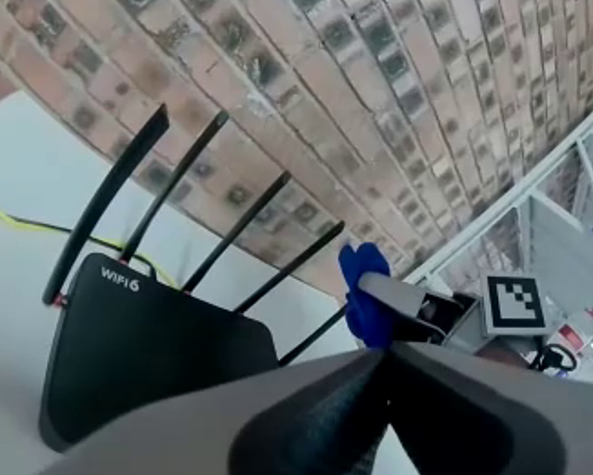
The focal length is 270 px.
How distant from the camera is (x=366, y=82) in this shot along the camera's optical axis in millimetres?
440

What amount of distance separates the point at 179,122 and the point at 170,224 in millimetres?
168

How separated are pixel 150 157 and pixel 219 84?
0.545ft

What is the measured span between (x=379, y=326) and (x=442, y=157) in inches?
20.15

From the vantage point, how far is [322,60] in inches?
15.99

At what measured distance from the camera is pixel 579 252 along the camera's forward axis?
58.6 centimetres

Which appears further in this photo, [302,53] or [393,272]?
[393,272]

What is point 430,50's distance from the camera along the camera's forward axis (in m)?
0.410

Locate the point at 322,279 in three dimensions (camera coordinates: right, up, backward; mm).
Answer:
(69, -116, -765)

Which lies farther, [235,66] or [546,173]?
[546,173]

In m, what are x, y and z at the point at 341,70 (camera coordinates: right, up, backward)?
(0.061, 0.286, -0.419)

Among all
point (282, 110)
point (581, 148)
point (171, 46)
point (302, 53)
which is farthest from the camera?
point (581, 148)

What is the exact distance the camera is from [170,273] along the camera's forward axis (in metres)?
0.418

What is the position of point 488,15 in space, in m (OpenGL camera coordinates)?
(0.361, 0.468, -0.363)

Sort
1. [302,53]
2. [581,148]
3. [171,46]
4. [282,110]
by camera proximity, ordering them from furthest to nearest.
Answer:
[581,148], [282,110], [302,53], [171,46]

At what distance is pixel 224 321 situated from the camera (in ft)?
1.220

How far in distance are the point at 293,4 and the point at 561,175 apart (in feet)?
4.034

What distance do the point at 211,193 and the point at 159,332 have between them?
0.297 metres

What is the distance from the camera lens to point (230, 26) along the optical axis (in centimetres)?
35.2

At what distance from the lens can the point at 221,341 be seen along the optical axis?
1.127 ft

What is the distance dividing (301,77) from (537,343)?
1.617 feet

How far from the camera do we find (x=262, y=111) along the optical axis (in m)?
0.448
